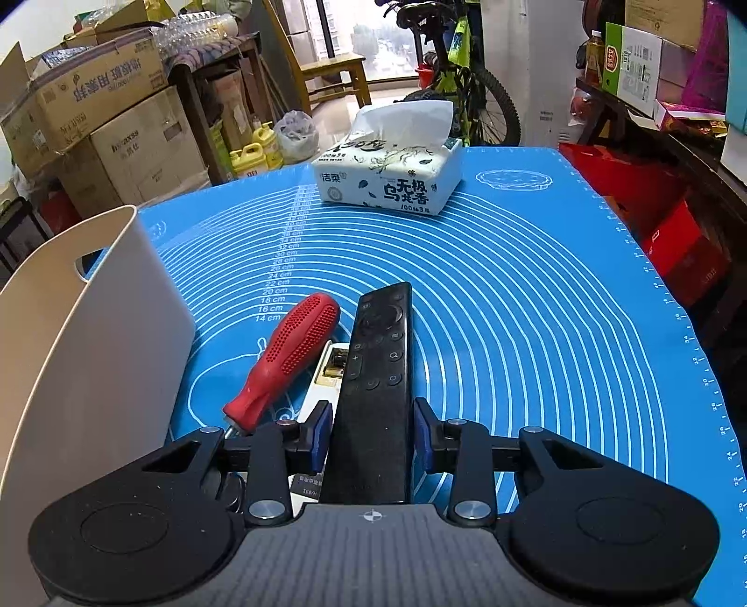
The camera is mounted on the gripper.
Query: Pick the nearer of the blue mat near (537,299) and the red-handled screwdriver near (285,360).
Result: The red-handled screwdriver is the nearer one.
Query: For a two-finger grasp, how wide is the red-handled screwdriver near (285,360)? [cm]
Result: Best guess: 2.6 centimeters.
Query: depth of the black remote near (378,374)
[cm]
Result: 15.5 centimeters, roughly.
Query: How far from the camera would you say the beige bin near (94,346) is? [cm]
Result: Around 13.5 centimeters.
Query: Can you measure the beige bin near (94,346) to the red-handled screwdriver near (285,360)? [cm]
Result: 11.2 centimeters or so.
